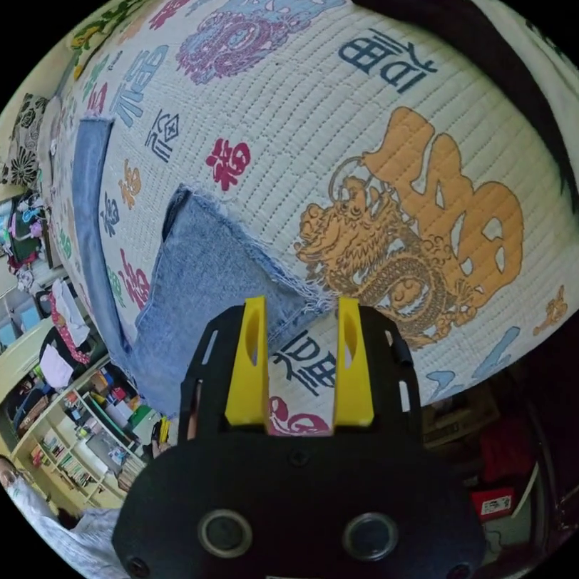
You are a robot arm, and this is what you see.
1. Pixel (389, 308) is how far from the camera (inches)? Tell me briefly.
Pixel (389, 308) is at a depth of 6 inches.
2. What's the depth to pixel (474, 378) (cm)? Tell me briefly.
Measured from the camera, pixel (474, 378) is 15 centimeters away.
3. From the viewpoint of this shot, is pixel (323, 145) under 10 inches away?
yes
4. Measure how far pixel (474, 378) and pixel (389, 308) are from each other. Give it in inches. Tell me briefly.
Measured in 3D, the distance from pixel (474, 378) to pixel (389, 308) is 6 inches.
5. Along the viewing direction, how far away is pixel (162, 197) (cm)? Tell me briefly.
The z-distance from the camera to pixel (162, 197) is 20 centimeters.
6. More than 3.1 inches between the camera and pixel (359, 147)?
yes
